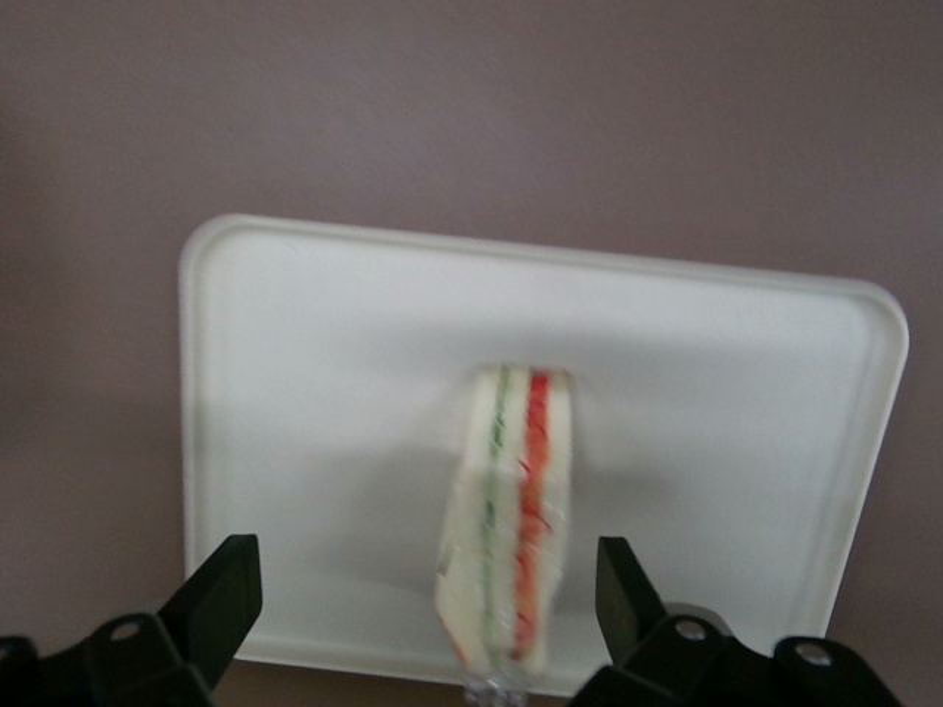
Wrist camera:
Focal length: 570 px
Operator: Distance from camera: which is greater, the sandwich at (509, 508) or the cream-white tray at (308, 383)?
Robot: cream-white tray
Operator: How wide should I open the fingers to get around the sandwich at (509, 508)? Give it in centimetres. Leave out the unit.
Robot: 5.9
Operator: How long does the sandwich at (509, 508) measure from end to end? Give it in centimetres. Leave out the unit.
Robot: 15.0
